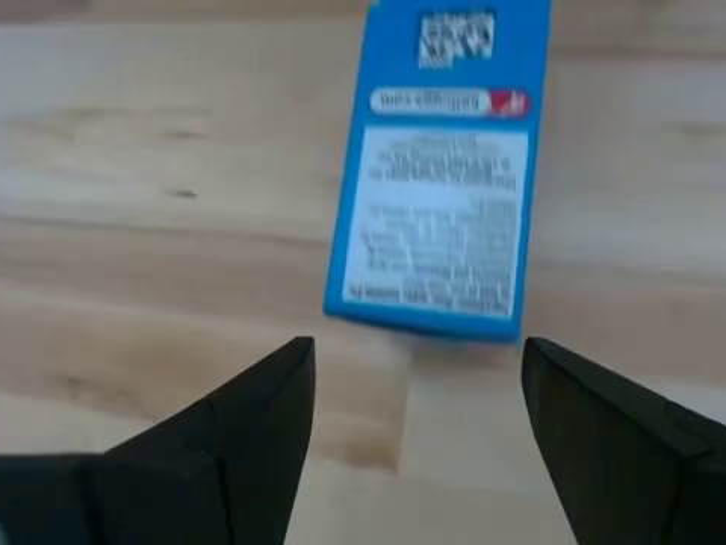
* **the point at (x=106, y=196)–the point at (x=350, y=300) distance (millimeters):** 164
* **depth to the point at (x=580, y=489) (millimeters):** 80
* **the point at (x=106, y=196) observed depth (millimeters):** 221
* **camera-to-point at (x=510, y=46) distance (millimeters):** 112
